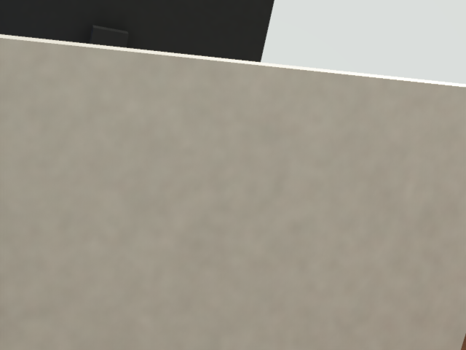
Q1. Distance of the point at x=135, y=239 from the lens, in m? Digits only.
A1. 1.19

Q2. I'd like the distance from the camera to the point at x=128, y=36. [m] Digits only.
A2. 1.52

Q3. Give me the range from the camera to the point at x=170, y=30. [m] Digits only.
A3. 1.53

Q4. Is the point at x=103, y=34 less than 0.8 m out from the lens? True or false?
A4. false

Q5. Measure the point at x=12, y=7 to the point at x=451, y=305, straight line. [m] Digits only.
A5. 0.85

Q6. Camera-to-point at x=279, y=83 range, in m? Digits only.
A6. 1.24

